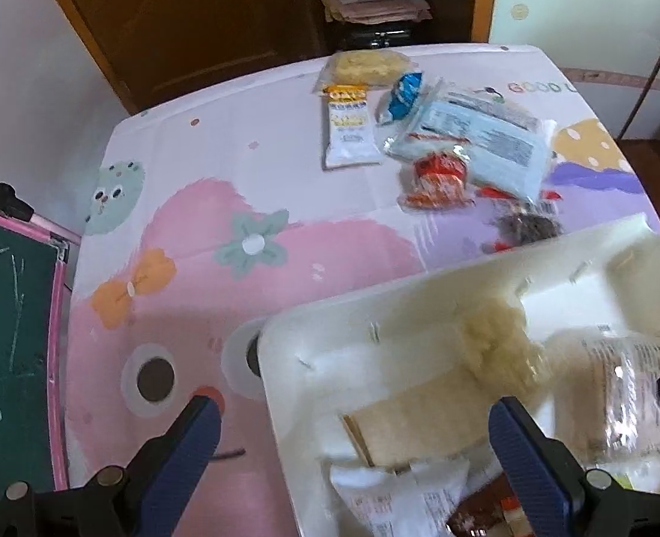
1. Camera-to-spot at pixel column 238, row 303 range in cm?
31.3 cm
2. The white packet located at column 401, row 525 vs the red packet located at column 437, row 180: is the first one nearer the camera?
yep
3. What depth does the camera see the large light-blue packet located at column 479, row 141 at in cm?
32.3 cm
